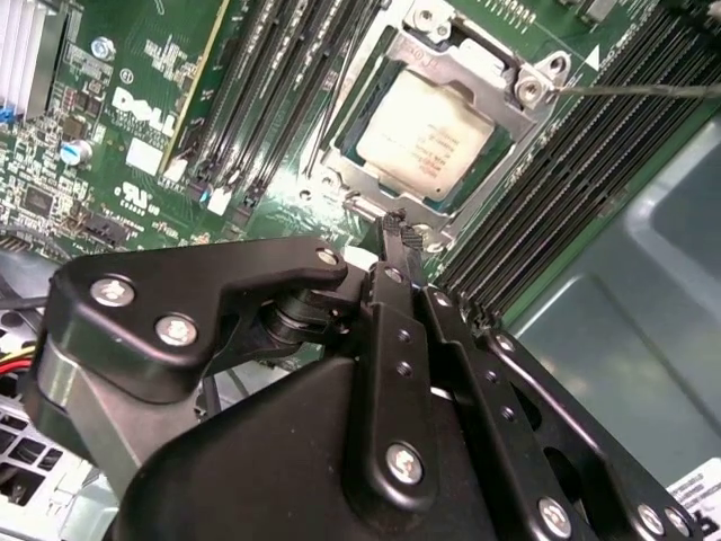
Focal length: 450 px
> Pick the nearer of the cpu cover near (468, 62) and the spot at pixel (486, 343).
The spot at pixel (486, 343), by the look of it.
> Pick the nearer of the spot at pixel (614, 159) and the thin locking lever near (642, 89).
The thin locking lever near (642, 89), by the look of it.
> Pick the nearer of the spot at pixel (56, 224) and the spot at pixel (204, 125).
The spot at pixel (204, 125), by the look of it.
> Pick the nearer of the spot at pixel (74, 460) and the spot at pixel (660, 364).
The spot at pixel (660, 364), by the look of it.
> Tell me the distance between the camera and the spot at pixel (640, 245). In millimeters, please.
Somewhere near 175 millimeters.
